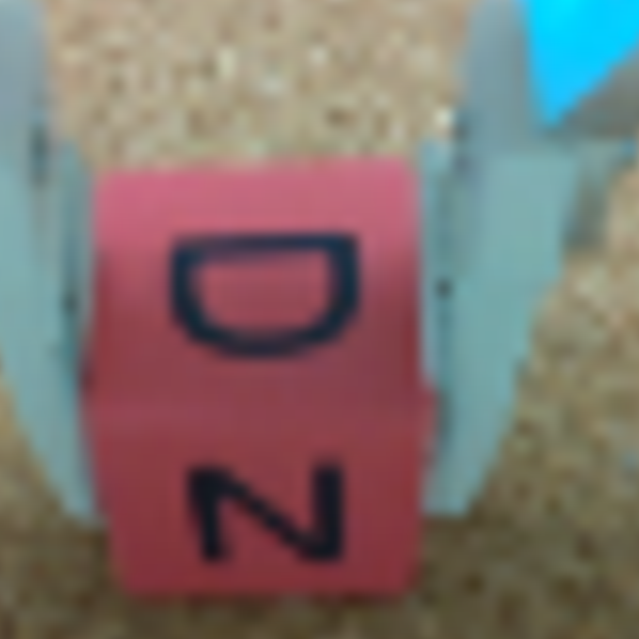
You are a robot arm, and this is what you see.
range the spot at (54, 366) to the pink block at pixel (272, 397): 2.2 cm
the pink block at pixel (272, 397) distance from lens: 16.4 cm
depth of the spot at (85, 366): 16.7 cm
the spot at (459, 272) or the spot at (38, 537) in front: the spot at (459, 272)
depth to the spot at (350, 335): 16.7 cm
far object the spot at (303, 631) vs the spot at (70, 54): the spot at (70, 54)
